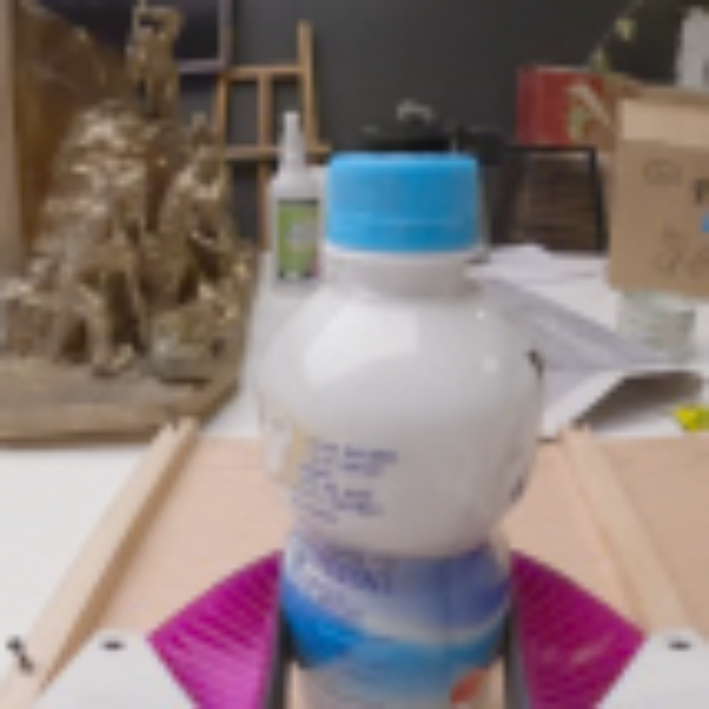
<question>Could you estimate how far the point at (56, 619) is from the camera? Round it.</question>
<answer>It's about 22 cm away.</answer>
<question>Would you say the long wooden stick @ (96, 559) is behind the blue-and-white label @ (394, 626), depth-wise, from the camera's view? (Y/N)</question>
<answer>Y</answer>
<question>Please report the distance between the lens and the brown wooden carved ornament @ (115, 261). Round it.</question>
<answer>The depth is 42 cm.</answer>
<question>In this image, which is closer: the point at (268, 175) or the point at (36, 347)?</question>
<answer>the point at (36, 347)</answer>
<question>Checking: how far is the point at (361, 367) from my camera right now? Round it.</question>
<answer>About 9 cm from the camera.</answer>
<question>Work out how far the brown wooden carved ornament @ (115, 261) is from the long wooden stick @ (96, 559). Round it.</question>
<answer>Around 24 cm.</answer>
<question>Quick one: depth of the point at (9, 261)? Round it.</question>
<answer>It's about 47 cm away.</answer>
